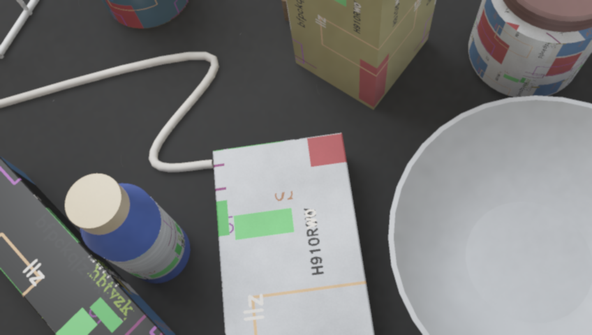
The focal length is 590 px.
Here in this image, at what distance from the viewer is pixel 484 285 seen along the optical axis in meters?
0.38

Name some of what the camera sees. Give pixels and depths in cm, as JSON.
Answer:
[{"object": "bottle", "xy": [128, 228], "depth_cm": 32.1}]

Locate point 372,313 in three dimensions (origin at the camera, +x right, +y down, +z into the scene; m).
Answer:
(0.050, 0.096, 0.386)

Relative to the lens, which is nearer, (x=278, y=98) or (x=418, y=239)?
(x=418, y=239)

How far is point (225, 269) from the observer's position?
365mm

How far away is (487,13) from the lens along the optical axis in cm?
38.7

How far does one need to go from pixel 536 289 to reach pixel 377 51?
18.3 cm

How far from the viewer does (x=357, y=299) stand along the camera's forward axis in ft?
1.15

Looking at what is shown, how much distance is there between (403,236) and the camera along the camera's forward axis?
361mm

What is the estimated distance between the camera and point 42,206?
393mm

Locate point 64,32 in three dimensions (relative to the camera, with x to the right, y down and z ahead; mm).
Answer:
(-193, -112, 490)

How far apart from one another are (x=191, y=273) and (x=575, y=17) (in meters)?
0.29

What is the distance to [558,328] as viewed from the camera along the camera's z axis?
0.37m

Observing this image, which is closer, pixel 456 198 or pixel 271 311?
pixel 271 311

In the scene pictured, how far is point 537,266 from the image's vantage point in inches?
15.11

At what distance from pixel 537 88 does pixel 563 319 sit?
15.7cm

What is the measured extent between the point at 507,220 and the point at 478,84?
0.11 m

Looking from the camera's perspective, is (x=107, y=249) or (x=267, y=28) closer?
(x=107, y=249)
